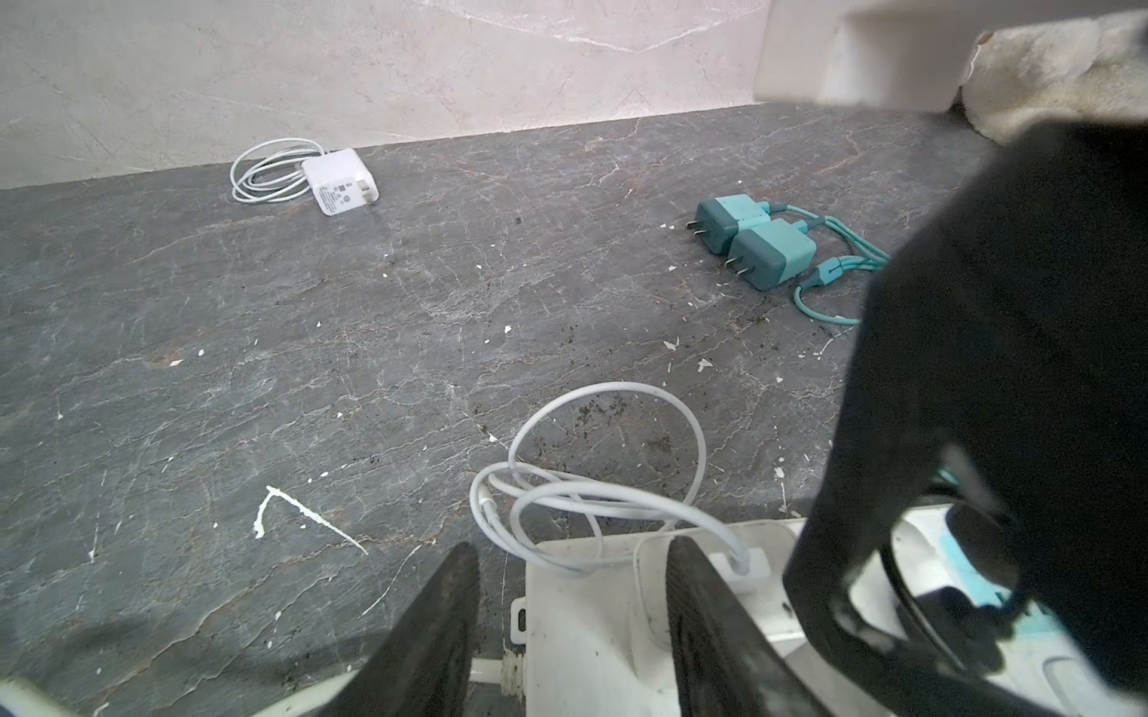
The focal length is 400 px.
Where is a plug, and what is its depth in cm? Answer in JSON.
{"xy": [771, 250], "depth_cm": 28.8}
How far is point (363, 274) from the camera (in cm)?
31.5
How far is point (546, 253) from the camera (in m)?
0.329
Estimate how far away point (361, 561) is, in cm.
18.8
